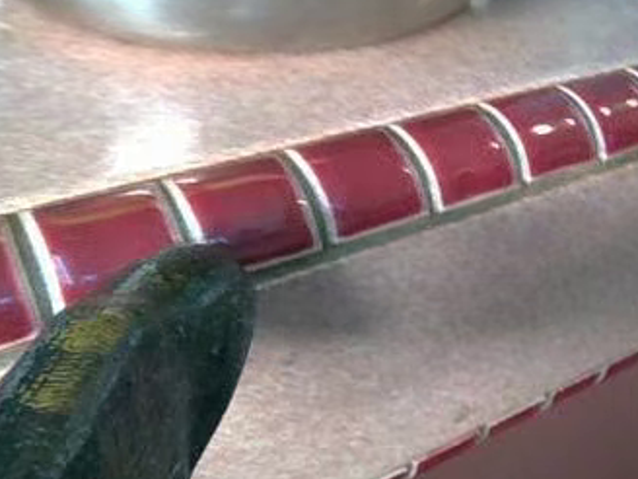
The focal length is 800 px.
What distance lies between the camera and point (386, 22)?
163mm

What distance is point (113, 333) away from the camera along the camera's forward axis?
7.3cm

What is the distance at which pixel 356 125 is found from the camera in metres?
0.141

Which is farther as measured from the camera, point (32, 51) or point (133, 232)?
point (32, 51)

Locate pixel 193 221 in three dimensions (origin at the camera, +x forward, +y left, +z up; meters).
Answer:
(0.120, 0.018, 0.003)

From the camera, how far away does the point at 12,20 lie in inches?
6.57

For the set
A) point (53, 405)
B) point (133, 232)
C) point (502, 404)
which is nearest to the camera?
point (53, 405)

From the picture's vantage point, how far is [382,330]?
0.465ft

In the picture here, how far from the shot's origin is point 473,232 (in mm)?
140

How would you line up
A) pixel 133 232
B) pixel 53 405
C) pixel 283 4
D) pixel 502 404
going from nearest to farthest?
1. pixel 53 405
2. pixel 133 232
3. pixel 283 4
4. pixel 502 404

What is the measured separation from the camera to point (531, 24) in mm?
183

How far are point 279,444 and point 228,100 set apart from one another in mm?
63

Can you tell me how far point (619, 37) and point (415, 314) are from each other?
3.55 inches

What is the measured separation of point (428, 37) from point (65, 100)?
3.01 inches

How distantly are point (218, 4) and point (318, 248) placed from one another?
5.3 centimetres

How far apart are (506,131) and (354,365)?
52 mm

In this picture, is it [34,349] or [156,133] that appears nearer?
[34,349]

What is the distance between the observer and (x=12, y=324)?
10.9 centimetres

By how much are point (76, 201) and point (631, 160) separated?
105 mm

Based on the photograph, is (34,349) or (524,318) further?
(524,318)

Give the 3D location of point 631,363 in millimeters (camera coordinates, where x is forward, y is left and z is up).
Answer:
(211, -87, -34)

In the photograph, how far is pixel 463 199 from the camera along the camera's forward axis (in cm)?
13.7

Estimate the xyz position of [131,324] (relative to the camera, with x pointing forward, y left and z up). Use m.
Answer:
(0.075, 0.017, -0.008)
